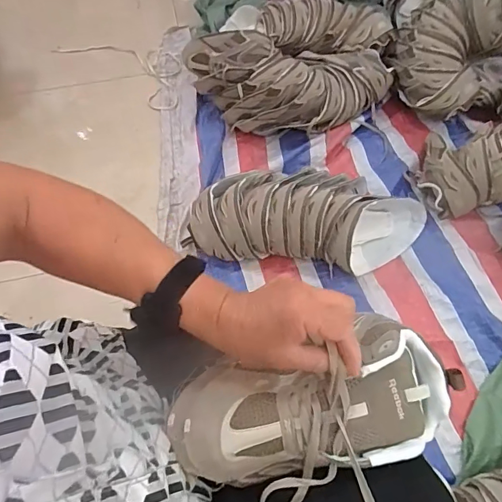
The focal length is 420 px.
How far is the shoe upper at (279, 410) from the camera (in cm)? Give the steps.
Edge pixels: (166, 430), (447, 374)
Real size ≈ 25.9 cm
Size in the image = √((447 − 166)² + (430 − 374)²) = 287 px
Distance = focal length × real size ÷ size in the image = 420 × 25.9 ÷ 287 = 37.9 cm
